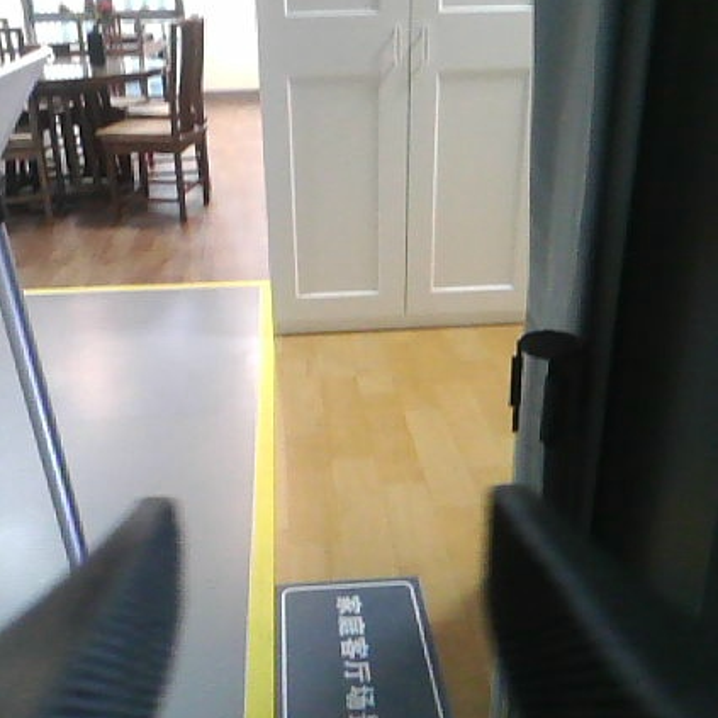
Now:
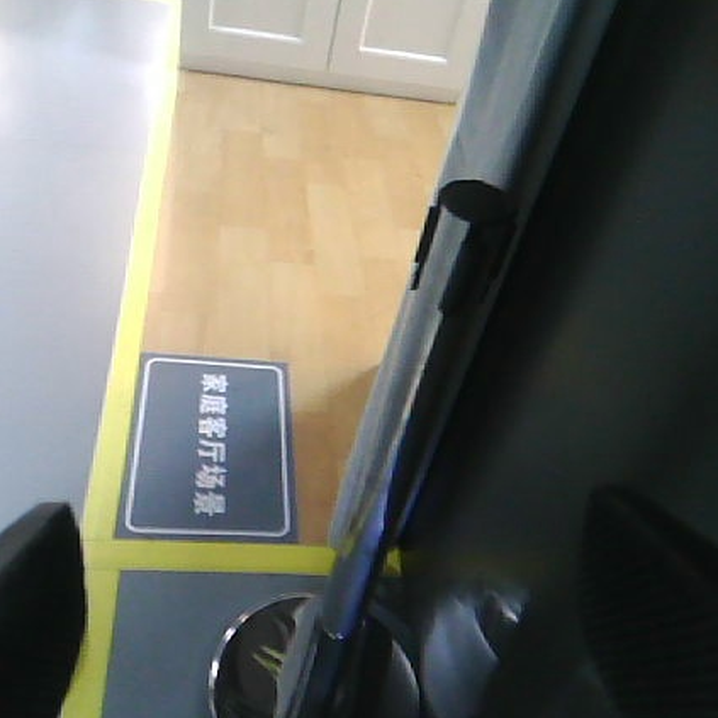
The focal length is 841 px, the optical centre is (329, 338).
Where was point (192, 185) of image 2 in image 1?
[300, 430]
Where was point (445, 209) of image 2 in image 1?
[526, 354]
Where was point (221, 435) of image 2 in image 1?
[364, 655]
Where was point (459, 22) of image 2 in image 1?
[516, 252]
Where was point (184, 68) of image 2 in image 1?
[279, 334]
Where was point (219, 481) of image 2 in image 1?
[369, 700]
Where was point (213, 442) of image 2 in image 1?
[357, 662]
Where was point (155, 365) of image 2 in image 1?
[290, 596]
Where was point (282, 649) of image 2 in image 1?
out of view
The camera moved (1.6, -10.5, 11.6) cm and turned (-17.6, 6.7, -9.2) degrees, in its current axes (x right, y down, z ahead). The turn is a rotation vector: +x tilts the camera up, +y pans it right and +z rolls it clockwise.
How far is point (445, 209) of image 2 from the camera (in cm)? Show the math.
In image 1: (526, 354)
Lens distortion: small
Without the rotation = (526, 354) rotated by (17.6, -6.7, 9.2) degrees = (445, 117)
Disparity in y = 117 − 209 = -92 px
Pixels from centre = 117 − 338 = -221 px
Depth = (focal length × move down − pixels from centre × move ahead) / disparity = (841 × (-10.5) − (-221) × 11.6) / (-92) = (-8830.5 − (-2563.6)) / (-92) = -6266.9 / (-92) = 68.1 cm
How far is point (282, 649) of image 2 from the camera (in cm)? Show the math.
In image 1: out of view, so can't triangulate
Depth ≈ 115.8 cm
